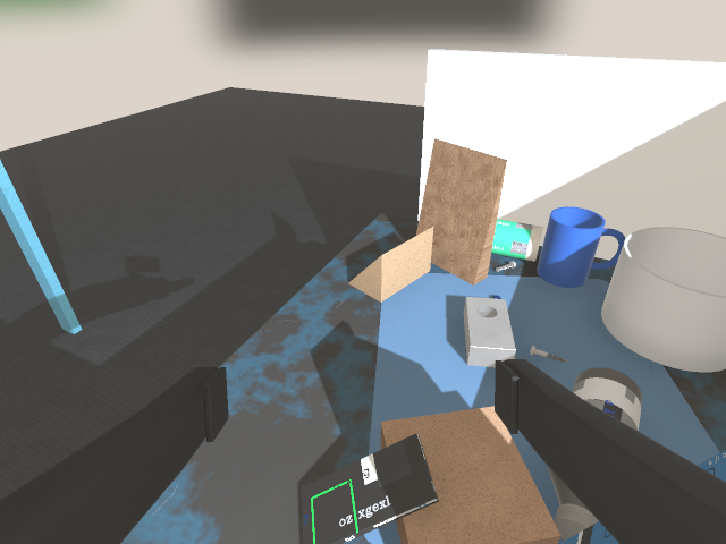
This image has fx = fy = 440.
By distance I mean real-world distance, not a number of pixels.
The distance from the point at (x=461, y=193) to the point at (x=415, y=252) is 104 millimeters.
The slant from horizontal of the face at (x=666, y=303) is 90 degrees.
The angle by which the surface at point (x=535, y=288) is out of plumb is 90 degrees.
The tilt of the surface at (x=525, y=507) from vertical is 90 degrees.
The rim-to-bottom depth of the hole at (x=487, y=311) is 10 millimeters.
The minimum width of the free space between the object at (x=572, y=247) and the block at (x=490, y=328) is 115 millimeters.
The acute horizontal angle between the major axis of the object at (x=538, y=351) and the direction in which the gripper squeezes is 31 degrees.
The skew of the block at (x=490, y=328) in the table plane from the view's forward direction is 9 degrees.
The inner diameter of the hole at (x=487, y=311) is 24 millimeters.
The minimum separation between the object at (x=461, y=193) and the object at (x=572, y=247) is 77 millimeters.
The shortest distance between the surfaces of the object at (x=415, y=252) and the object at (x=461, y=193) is 18 millimeters.
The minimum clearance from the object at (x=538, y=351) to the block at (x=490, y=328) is 23 millimeters.
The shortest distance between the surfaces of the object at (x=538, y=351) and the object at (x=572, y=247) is 151 millimeters.
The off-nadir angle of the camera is 56 degrees.
